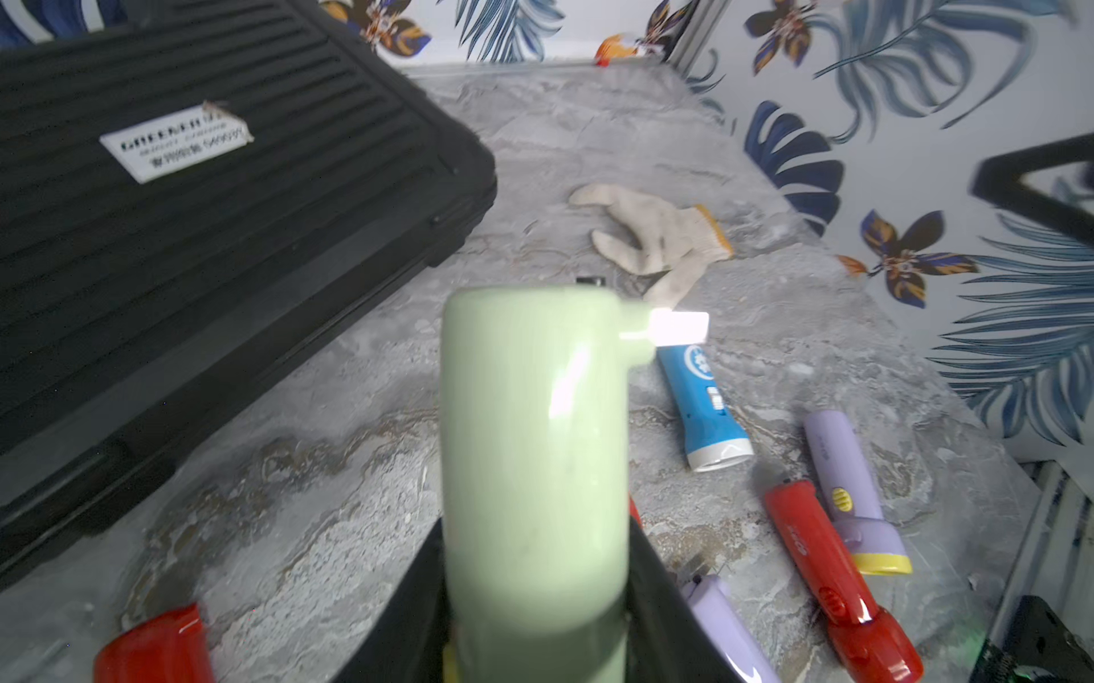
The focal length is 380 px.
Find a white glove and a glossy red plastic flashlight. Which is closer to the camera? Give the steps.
White glove: pixel (681, 238), depth ~ 40.6 cm
Glossy red plastic flashlight: pixel (875, 650), depth ~ 25.5 cm
Compare the depths: 25.5 < 40.6
Answer: glossy red plastic flashlight
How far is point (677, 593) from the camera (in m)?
0.069
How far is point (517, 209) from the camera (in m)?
0.384
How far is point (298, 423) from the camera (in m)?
0.247
